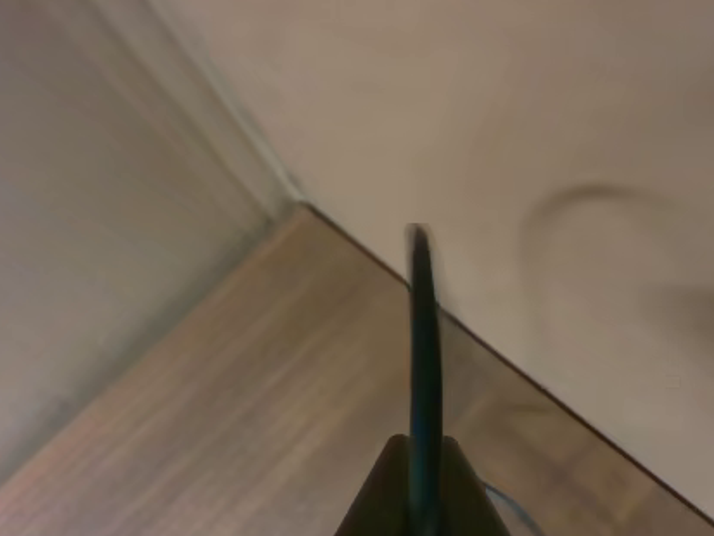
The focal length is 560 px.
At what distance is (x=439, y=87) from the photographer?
19.3 centimetres

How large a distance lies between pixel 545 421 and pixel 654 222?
0.847ft

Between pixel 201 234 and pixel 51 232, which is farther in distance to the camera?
pixel 201 234

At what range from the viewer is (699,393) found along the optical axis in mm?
206

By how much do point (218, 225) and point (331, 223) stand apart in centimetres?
10.5

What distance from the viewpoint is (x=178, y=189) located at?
495mm

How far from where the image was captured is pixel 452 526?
0.205ft

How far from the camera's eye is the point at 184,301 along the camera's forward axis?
0.549 meters

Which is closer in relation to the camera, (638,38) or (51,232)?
(638,38)

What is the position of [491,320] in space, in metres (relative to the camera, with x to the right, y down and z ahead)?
(0.089, 0.035, 0.363)

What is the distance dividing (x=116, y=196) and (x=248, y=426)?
0.685 feet

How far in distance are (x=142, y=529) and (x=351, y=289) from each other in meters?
0.242

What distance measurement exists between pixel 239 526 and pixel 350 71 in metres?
0.336

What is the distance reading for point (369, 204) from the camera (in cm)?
38.4

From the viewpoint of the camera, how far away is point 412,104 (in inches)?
8.70

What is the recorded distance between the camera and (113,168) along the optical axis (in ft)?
1.475

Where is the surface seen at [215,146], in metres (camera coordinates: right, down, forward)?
(-0.119, -0.104, 0.493)

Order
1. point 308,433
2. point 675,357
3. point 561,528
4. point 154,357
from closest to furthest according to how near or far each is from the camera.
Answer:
point 675,357 → point 561,528 → point 308,433 → point 154,357

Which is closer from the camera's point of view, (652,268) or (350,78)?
(652,268)

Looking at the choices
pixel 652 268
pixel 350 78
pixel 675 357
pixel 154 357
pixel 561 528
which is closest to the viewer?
pixel 652 268

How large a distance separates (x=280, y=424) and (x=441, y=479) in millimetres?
394

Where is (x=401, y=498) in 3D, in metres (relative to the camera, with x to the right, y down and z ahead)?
(0.006, 0.029, 0.070)

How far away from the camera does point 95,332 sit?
523mm
